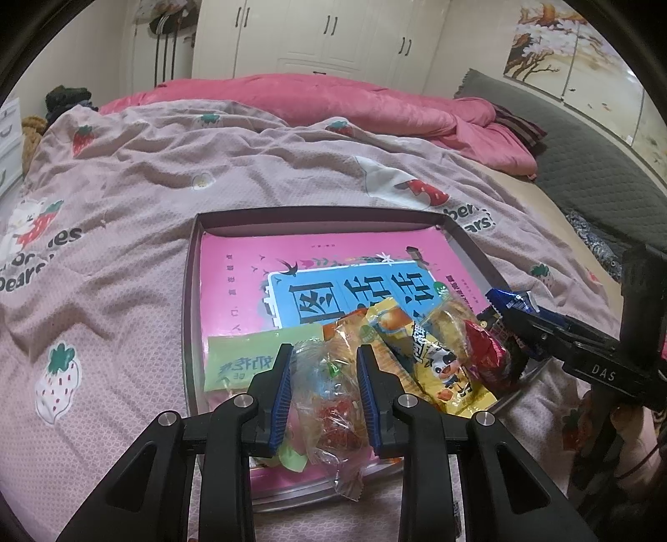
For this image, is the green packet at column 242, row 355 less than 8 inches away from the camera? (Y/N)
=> Y
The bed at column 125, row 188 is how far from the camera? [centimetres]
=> 22.8 centimetres
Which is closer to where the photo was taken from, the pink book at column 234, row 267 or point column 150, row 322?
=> point column 150, row 322
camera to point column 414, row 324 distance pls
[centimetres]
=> 17.3 centimetres
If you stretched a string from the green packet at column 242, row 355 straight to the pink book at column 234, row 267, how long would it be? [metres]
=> 0.093 metres
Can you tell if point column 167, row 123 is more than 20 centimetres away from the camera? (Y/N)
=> Y
